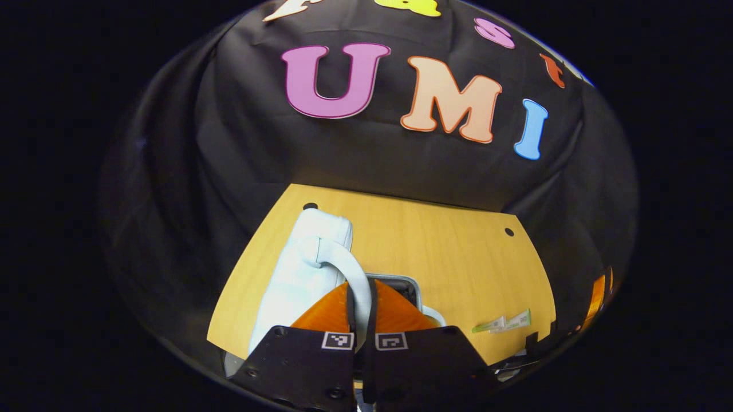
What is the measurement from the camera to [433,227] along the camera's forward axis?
58.1 cm

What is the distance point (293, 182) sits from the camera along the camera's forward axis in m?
0.676

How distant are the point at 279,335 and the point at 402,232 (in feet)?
1.706

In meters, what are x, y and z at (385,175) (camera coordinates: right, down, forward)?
(0.065, -0.133, 0.613)

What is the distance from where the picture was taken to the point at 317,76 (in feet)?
1.172

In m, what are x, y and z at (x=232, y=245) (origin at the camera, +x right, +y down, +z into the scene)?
(-0.703, 0.213, 0.759)

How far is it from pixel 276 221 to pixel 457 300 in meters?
0.594

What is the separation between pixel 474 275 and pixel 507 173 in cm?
44.1

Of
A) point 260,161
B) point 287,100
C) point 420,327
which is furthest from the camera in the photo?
point 260,161

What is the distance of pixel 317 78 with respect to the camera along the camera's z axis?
1.189 ft

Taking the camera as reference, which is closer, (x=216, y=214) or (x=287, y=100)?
(x=287, y=100)

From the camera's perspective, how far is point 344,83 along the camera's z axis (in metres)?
0.377

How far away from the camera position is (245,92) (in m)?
0.374

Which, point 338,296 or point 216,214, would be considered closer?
point 338,296

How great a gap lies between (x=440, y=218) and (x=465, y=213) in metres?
0.133

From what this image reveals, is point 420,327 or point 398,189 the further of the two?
point 398,189

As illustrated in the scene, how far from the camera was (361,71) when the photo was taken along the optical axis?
0.343 metres

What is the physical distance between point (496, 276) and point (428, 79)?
0.690 metres

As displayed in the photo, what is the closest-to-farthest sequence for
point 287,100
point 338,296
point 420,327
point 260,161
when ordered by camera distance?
point 420,327 → point 338,296 → point 287,100 → point 260,161

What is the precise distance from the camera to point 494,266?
0.467 m

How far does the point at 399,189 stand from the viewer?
0.649 m

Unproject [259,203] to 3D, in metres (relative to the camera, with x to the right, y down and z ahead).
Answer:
(-0.500, -0.033, 0.749)

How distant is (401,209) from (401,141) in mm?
269
